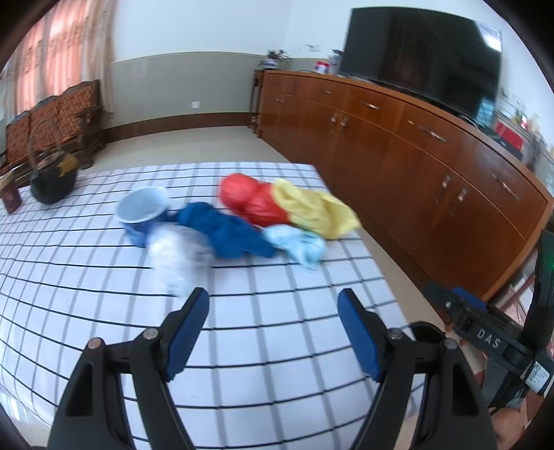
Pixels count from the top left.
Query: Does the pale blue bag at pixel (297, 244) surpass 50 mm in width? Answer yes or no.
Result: No
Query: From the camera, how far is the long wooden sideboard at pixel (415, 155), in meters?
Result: 0.723 m
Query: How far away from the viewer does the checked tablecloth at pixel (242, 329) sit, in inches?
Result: 7.6 in
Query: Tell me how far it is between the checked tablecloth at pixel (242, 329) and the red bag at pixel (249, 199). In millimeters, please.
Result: 163 mm
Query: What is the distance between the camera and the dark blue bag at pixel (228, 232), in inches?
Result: 9.1 in
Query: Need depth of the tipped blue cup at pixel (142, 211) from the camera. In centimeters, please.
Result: 26.8 cm
